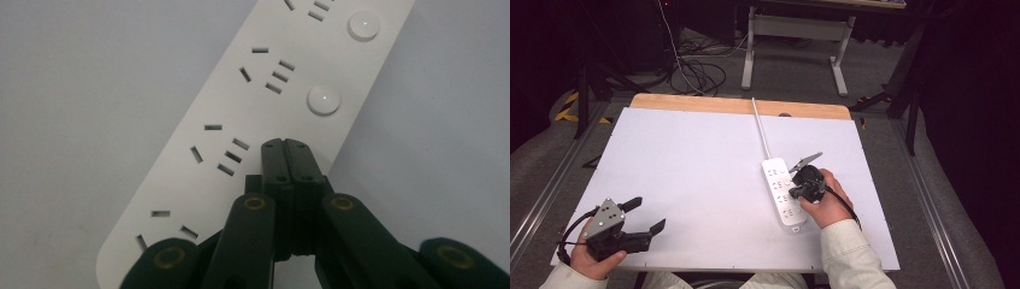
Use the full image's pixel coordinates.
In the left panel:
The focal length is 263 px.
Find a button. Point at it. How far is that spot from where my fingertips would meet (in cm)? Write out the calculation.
Where the fingertips would meet: at (275, 159), depth ≈ 11.2 cm
Button: at (324, 100), depth ≈ 11.5 cm
Forward = object depth - fingertip depth = 11.5 - 11.2 = 0.3 cm
Right of the fingertips ≈ 2.2 cm
Down from the fingertips ≈ -2.6 cm
Distance = sqrt(forward^2 + right^2 + down^2) = sqrt(0.3^2 + 2.2^2 + (-2.6)^2) = 3.4 cm
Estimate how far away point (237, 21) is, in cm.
15.8
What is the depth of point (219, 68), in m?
0.119
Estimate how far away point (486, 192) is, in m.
0.143
